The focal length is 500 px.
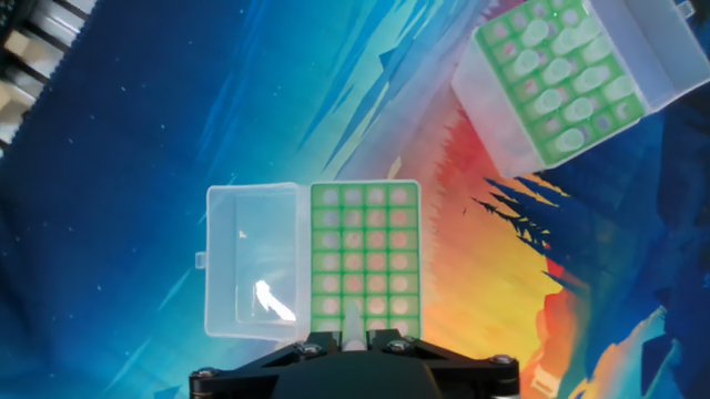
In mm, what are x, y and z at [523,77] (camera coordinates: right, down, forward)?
(127, -101, 390)

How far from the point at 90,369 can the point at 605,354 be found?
52.5 cm

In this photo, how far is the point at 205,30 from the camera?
0.53 meters

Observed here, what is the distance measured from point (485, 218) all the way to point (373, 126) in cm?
15.2

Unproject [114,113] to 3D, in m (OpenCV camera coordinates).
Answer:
(-0.257, -0.098, 0.529)

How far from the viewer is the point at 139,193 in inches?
20.61

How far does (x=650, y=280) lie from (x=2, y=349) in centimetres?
65.0

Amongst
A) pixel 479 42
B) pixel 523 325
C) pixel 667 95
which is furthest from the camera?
pixel 523 325

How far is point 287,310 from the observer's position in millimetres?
513

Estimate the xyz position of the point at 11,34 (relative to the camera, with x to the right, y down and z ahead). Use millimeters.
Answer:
(-362, -179, 518)

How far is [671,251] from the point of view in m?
0.52

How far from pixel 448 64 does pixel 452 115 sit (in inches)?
2.15

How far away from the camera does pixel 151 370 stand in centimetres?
51.1

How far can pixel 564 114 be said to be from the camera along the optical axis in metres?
0.39

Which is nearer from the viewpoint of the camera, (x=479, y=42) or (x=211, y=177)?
(x=479, y=42)

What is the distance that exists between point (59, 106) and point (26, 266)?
6.67 inches

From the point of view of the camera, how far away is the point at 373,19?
0.53 m

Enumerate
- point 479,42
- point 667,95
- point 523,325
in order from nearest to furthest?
point 479,42, point 667,95, point 523,325

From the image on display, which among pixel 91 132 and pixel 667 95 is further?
pixel 91 132

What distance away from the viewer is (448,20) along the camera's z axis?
533mm

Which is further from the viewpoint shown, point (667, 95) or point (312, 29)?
point (312, 29)

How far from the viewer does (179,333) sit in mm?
514

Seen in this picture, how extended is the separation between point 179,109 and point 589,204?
1.446ft
